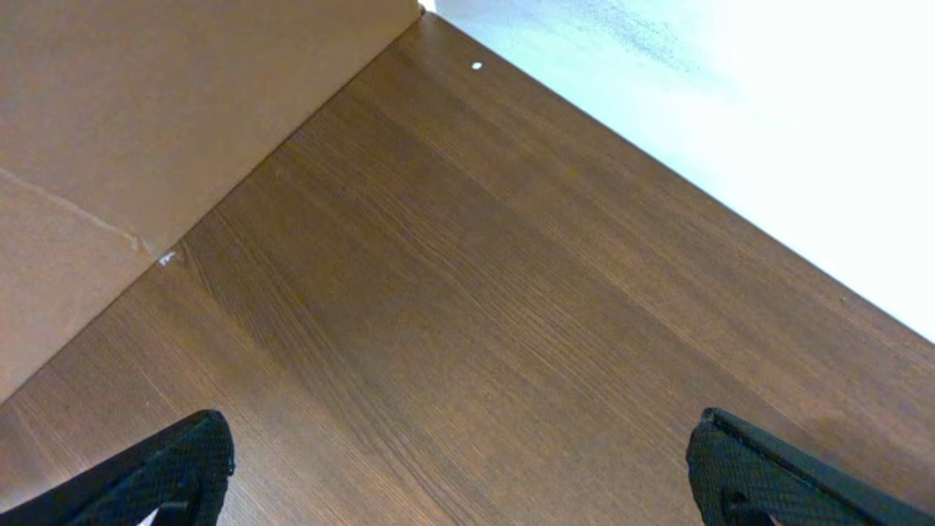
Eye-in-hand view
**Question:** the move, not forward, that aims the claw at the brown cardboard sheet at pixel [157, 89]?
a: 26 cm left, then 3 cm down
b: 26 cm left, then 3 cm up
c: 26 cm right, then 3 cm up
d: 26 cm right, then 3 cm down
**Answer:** b

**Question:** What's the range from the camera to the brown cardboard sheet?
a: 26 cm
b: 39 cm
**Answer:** b

